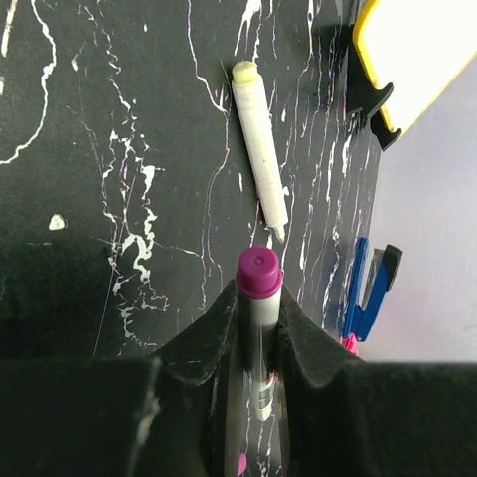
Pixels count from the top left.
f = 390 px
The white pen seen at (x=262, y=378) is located 1.3 in from the end effector's fingertips.
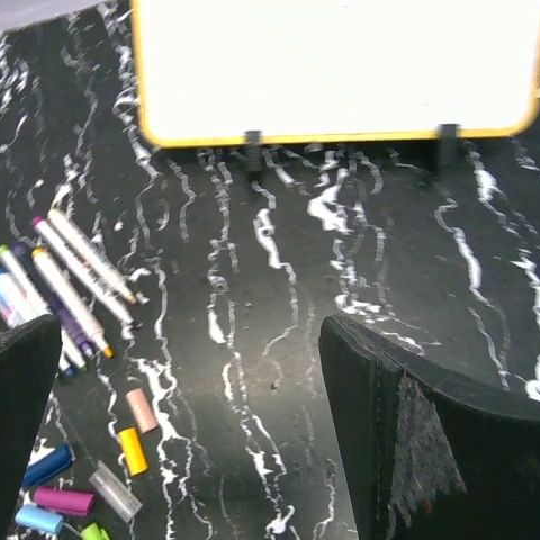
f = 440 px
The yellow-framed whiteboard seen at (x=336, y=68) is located 10.5 in from the end effector's fingertips.
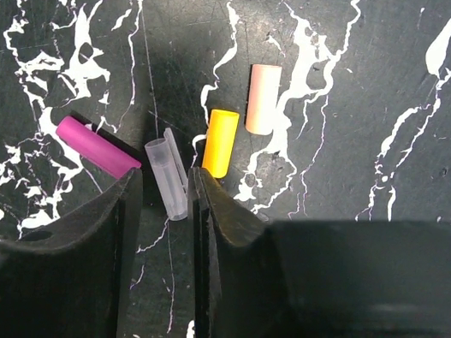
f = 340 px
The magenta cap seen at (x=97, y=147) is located 1.3 in from the end effector's fingertips.
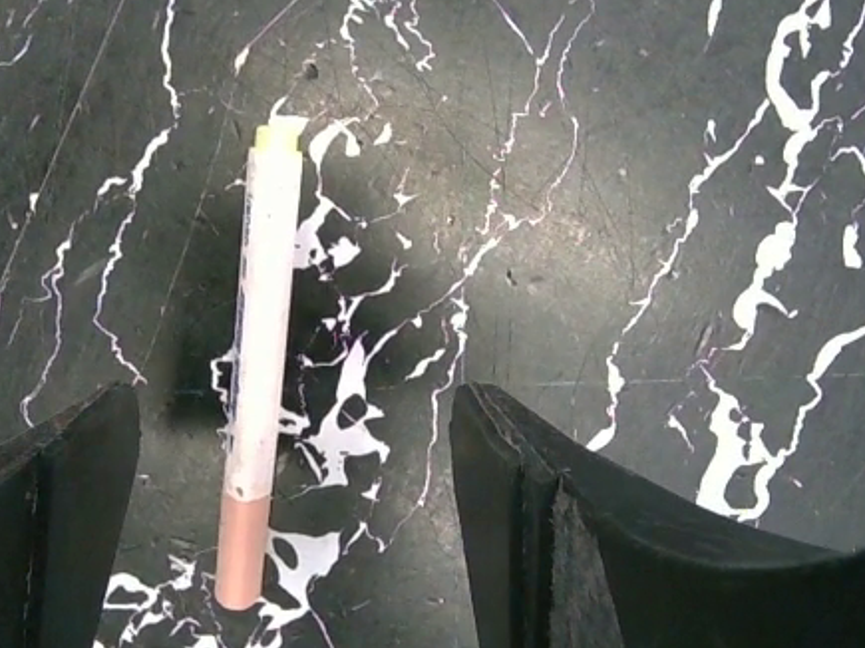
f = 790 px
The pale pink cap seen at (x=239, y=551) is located 2.7 in from the end effector's fingertips.
